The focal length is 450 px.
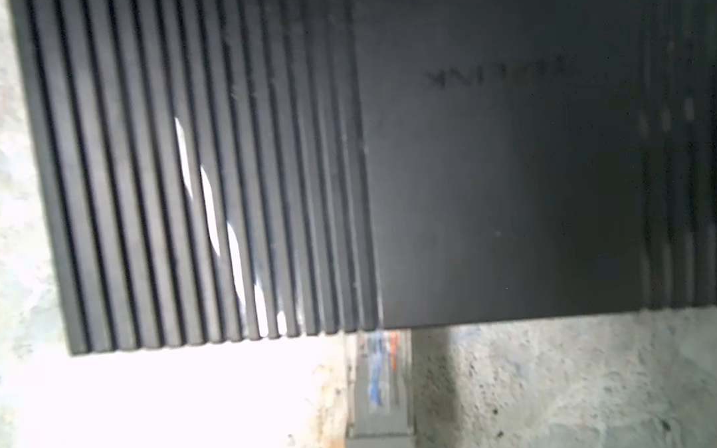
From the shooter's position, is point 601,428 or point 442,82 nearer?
point 442,82

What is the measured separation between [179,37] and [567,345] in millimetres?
88

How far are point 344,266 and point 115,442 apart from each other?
0.255 ft

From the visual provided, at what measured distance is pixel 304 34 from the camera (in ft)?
0.221

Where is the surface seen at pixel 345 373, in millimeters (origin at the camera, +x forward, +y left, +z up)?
(96, 2, -30)

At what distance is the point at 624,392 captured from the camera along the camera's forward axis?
0.089 meters

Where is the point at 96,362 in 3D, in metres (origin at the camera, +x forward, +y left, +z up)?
(0.104, 0.059, -0.030)

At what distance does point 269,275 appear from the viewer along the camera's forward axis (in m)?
0.070

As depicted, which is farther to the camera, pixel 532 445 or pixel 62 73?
pixel 532 445

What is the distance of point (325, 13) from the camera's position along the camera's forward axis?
0.067m

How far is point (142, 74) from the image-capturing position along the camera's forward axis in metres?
0.070

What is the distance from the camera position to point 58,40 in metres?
0.071

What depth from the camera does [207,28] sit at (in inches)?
2.73

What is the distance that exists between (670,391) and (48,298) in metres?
0.136

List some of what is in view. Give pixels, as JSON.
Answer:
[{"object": "clear-tipped grey network plug", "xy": [378, 400]}, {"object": "ribbed black plastic switch", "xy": [486, 165]}]

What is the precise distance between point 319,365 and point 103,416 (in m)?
0.053

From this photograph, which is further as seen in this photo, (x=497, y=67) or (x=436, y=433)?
(x=436, y=433)

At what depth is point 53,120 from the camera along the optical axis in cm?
7.2
